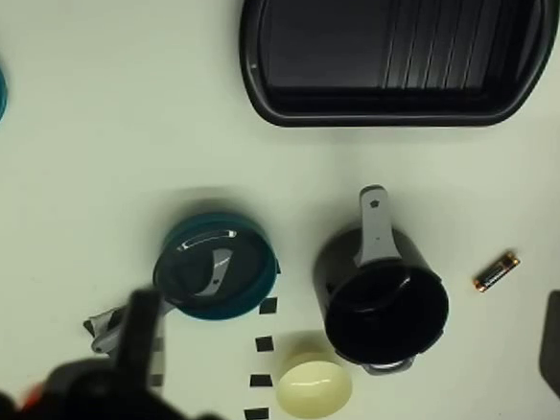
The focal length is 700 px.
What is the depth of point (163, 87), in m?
0.602
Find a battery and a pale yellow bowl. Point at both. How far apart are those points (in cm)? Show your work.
Battery: at (506, 263), depth: about 70.4 cm
Pale yellow bowl: at (315, 381), depth: about 75.4 cm
Gap across the image: about 22.6 cm
Depth gap = 75.4 - 70.4 = 5.0 cm
Distance = sqrt(gap across the image^2 + depth gap^2) = sqrt(22.6^2 + 5.0^2) = 23.1 cm
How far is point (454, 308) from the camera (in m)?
0.743
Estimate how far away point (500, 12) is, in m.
0.585
